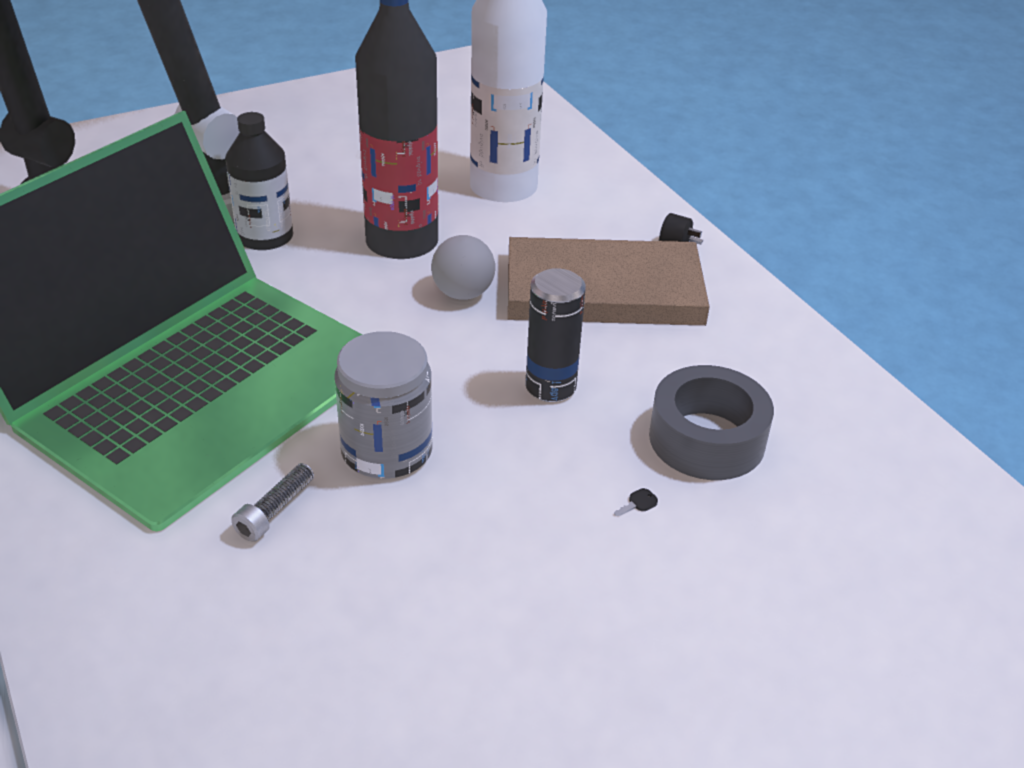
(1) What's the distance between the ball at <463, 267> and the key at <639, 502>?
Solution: 0.347 m.
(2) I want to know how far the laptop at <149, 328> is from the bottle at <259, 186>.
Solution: 0.215 m.
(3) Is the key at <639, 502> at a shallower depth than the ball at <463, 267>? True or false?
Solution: True.
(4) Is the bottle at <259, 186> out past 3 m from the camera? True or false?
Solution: False.
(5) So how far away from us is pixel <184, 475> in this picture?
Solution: 1.076 m.
